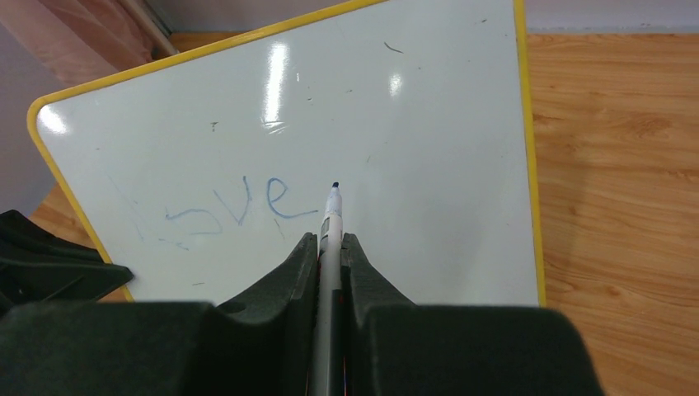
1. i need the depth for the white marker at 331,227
14.6 centimeters
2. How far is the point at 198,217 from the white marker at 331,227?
16.8 centimeters
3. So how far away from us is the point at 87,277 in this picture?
29.2 centimeters
